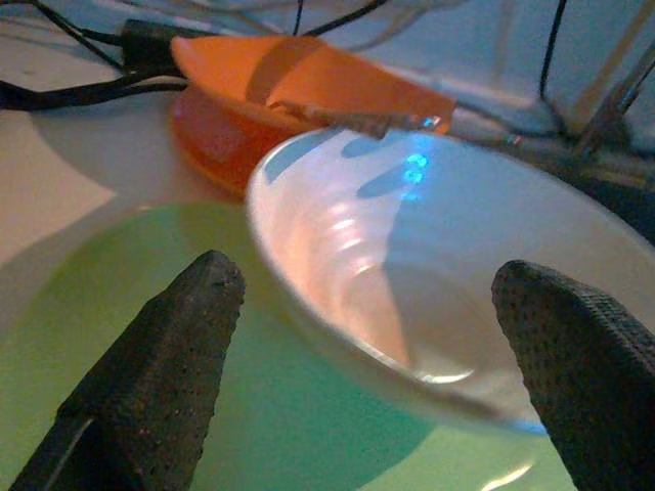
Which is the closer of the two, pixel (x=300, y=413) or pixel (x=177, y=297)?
The nearer one is pixel (x=177, y=297).
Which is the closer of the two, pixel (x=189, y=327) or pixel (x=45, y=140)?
The nearer one is pixel (x=189, y=327).
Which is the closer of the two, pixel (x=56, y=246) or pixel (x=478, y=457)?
The nearer one is pixel (x=478, y=457).
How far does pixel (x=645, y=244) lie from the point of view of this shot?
The camera is 0.168 m from pixel (x=645, y=244).
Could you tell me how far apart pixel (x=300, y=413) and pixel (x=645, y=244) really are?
Around 0.156 m.
